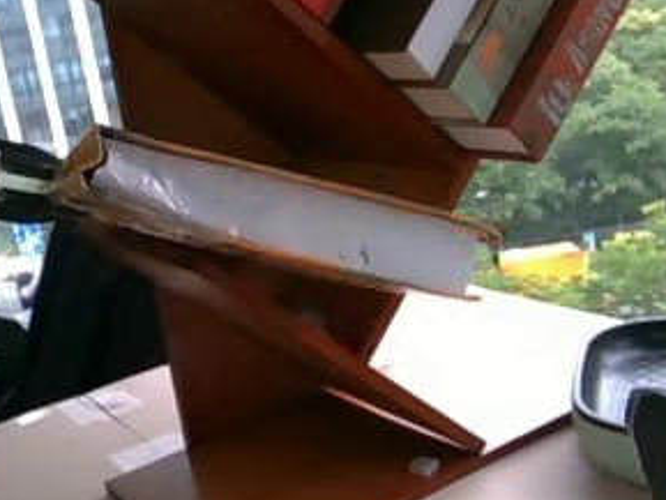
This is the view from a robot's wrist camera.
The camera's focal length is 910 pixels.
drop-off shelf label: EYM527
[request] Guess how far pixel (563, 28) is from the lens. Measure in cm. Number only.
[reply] 44.6
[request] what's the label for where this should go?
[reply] it's EYM527
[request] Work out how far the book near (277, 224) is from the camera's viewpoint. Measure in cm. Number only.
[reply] 40.6
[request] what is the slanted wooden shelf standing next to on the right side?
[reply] it's next to a pale container with a dark inside.
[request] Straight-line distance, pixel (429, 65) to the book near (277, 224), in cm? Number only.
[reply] 10.2
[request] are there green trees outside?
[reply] yes, there are green trees outside on the right.
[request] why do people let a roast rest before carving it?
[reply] resting helps the meat hold on to its juices when it's cut.
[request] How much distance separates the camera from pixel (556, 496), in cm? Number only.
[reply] 49.0
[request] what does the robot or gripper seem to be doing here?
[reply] it looks like it's putting a book on the shelf or taking one off it.
